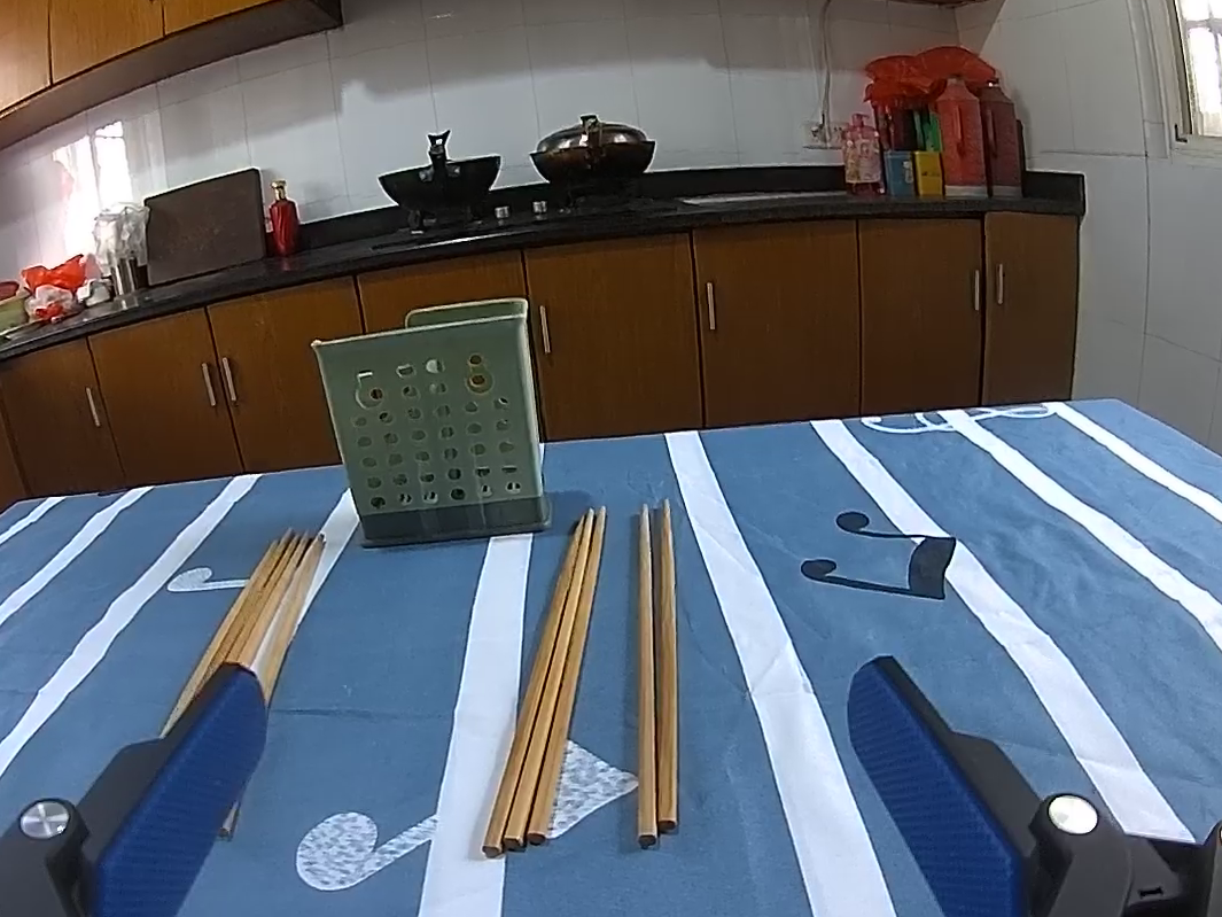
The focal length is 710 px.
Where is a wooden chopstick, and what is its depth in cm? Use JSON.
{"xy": [559, 598], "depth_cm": 37.6}
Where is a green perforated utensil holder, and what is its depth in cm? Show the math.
Location: (432, 406)
Edge pixels: (336, 435), (535, 412)
Apparent span = √((535 - 336)² + (435 - 412)²) = 200 px
True span ≈ 12.9 cm
Distance from the camera = focal length × true span / apparent span = 710 × 12.9 / 200 = 45.8 cm
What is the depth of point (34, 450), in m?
1.587
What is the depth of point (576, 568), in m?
0.402
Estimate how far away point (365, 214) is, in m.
1.962
